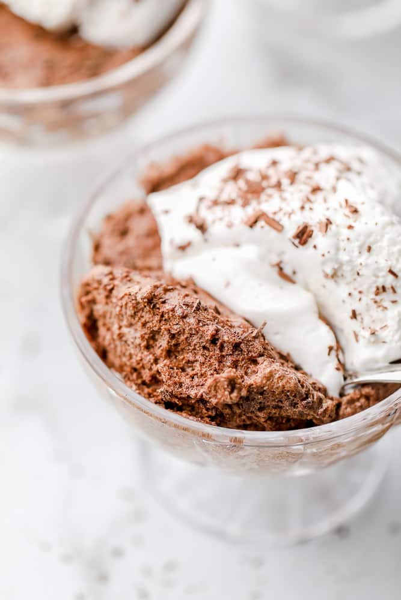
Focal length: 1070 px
- how long the glass base at pixel (264, 496) is? No need to be exact.
- around 6 centimetres
- Which of the chocolate shaving at pixel (264, 219) and the glass base at pixel (264, 496) is the camera farther from?
- The glass base, it's more distant.
- Give me the depth of the chocolate mousse at pixel (193, 331). No need to be exact.
- It's roughly 25 centimetres from the lens.
